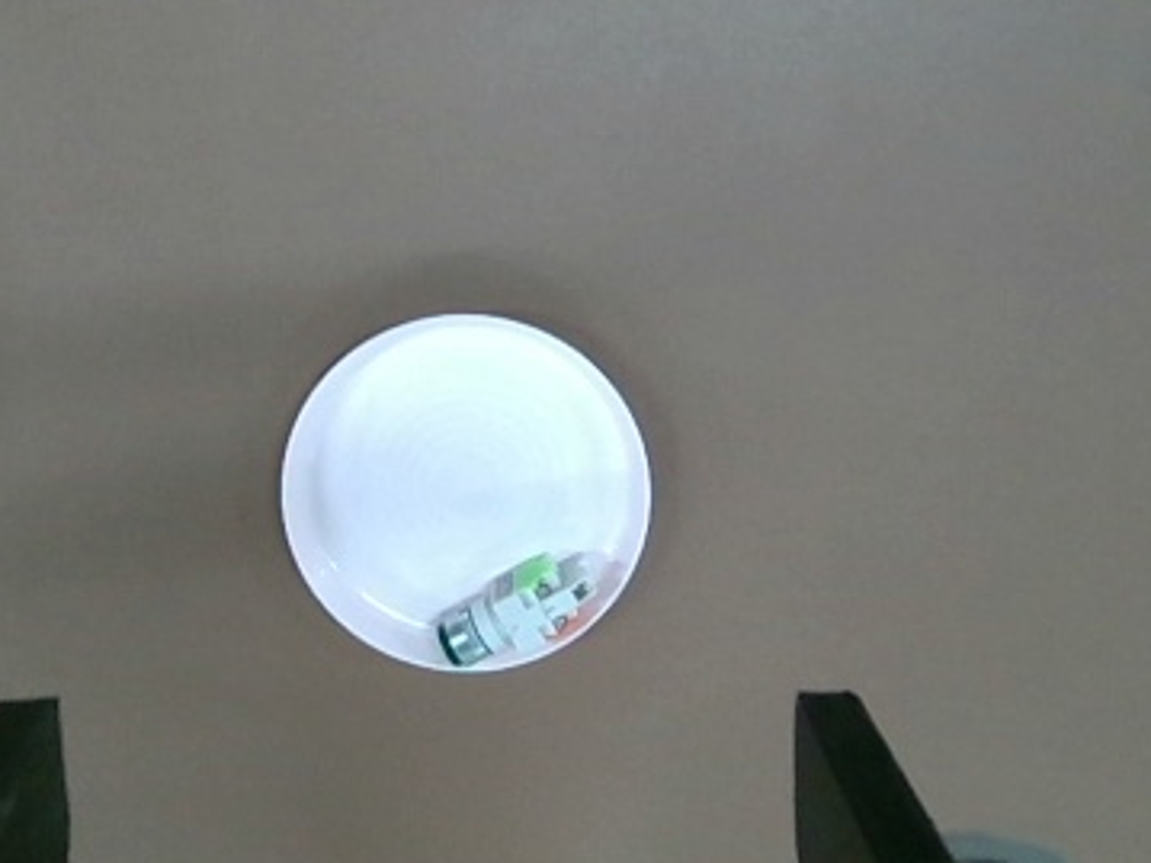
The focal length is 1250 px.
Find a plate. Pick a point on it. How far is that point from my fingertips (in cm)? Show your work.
Where the fingertips would meet: pixel (428, 720), depth ~ 16.4 cm
Plate: pixel (463, 447), depth ~ 63.0 cm
Forward = object depth - fingertip depth = 63.0 - 16.4 = 46.6 cm
Right of the fingertips ~ -1.3 cm
Down from the fingertips ~ 3.1 cm
Distance = sqrt(forward**2 + right**2 + down**2) = sqrt(46.6**2 + (-1.3)**2 + 3.1**2) = 46.7 cm
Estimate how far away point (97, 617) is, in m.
0.649
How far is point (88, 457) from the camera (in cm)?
63.8
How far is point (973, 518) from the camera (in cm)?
63.5
